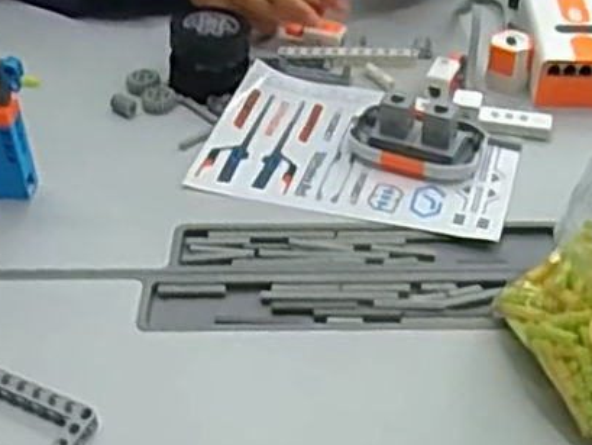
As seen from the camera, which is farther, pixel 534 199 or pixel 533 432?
pixel 534 199

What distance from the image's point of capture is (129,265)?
0.562 metres

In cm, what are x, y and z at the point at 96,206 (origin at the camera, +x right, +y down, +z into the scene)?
(-13.0, -1.0, 60.2)

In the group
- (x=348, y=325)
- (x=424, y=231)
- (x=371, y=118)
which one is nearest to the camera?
(x=348, y=325)

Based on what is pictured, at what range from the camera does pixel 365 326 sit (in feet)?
1.695

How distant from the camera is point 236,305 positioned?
534 mm

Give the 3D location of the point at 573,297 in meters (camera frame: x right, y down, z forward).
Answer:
(0.136, 0.037, 0.453)

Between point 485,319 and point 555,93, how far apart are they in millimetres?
228

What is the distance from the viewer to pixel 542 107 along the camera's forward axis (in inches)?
26.15

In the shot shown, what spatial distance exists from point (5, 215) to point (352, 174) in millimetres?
227

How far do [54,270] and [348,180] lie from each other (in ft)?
0.644

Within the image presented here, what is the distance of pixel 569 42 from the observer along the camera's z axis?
659mm

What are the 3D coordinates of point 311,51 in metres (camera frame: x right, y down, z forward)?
(0.012, -0.131, 0.715)

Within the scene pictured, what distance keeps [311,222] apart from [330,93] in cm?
13.7

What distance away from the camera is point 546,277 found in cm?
47.6

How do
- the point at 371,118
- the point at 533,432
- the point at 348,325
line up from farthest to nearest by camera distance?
the point at 371,118
the point at 348,325
the point at 533,432

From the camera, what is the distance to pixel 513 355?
0.485m

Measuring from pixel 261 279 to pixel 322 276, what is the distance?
0.036m

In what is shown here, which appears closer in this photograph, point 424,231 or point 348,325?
point 348,325

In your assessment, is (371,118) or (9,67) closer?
(9,67)

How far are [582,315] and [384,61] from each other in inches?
12.50

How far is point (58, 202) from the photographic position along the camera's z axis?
0.605m

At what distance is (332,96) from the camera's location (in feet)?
2.232
